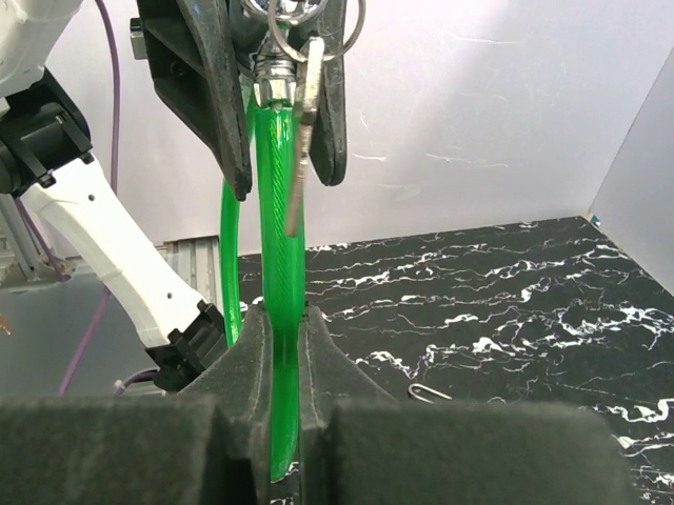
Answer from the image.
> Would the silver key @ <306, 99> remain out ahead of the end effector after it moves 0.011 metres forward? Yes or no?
Yes.
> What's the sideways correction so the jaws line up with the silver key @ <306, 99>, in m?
0.006 metres to the right.
